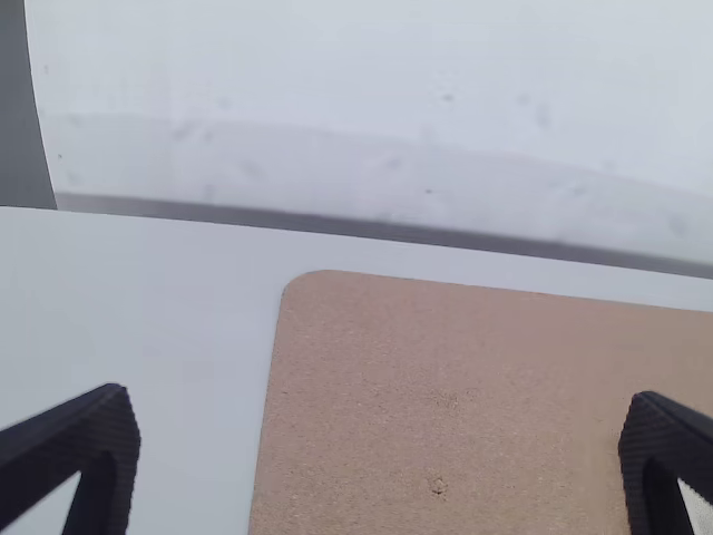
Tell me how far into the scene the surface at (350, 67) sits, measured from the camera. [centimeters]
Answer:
It's roughly 62.9 centimeters from the lens.
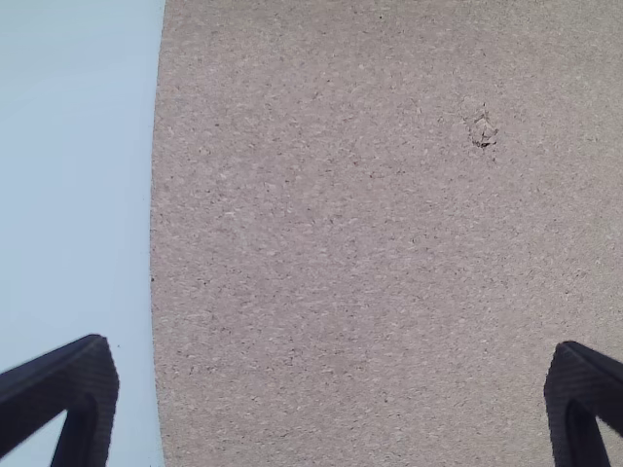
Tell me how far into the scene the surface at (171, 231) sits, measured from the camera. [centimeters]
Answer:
It's roughly 18.1 centimeters from the lens.
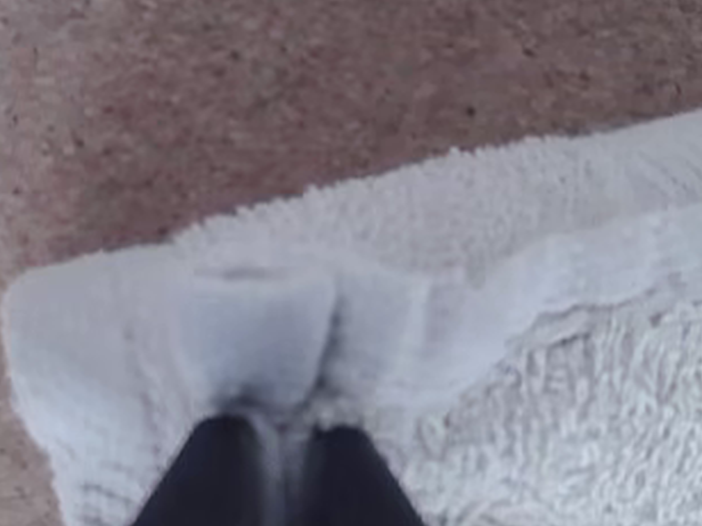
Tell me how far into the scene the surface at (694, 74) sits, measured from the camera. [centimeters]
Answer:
It's roughly 14.8 centimeters from the lens.
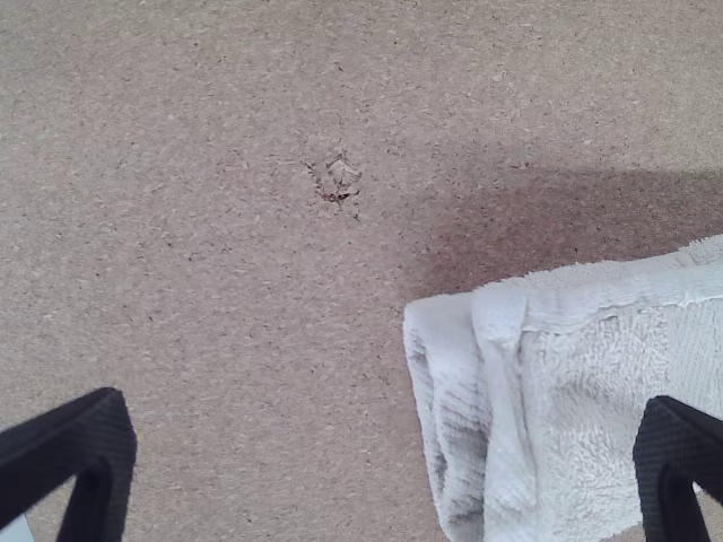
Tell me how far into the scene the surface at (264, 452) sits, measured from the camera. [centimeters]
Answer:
It's roughly 17.2 centimeters from the lens.
